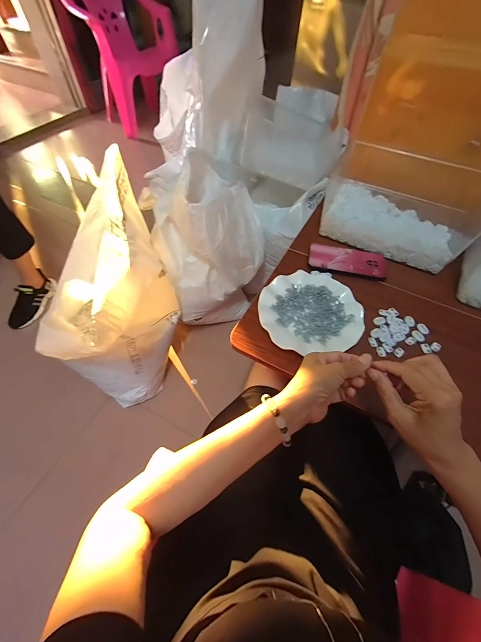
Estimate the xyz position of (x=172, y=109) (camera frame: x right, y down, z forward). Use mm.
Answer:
(-298, -925, 1197)

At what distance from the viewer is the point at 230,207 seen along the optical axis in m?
0.783

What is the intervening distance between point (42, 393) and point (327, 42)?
2148mm

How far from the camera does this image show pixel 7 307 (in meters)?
1.156

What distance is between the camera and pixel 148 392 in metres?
0.879

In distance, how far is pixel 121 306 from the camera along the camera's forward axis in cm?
58.8

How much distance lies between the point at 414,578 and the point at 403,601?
0.039m

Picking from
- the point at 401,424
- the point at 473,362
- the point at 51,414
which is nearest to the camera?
the point at 401,424

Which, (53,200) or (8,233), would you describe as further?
(53,200)

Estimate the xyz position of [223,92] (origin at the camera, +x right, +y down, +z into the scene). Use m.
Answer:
(-0.052, -0.689, 0.828)

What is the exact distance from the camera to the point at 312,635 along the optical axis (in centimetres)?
21.4

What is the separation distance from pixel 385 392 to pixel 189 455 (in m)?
0.241

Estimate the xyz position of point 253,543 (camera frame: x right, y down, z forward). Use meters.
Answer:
(0.021, 0.352, 0.434)

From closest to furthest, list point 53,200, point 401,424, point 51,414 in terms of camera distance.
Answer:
1. point 401,424
2. point 51,414
3. point 53,200

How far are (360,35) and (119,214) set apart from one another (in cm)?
72.7

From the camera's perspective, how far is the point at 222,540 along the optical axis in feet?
1.390

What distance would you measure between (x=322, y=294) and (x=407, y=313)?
162 millimetres

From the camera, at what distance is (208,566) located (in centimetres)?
39.8

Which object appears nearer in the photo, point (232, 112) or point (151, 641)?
point (151, 641)

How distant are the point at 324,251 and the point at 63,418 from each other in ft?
4.244

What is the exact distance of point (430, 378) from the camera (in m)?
0.312

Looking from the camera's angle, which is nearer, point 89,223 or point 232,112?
point 89,223

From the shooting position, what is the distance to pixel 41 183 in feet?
5.443
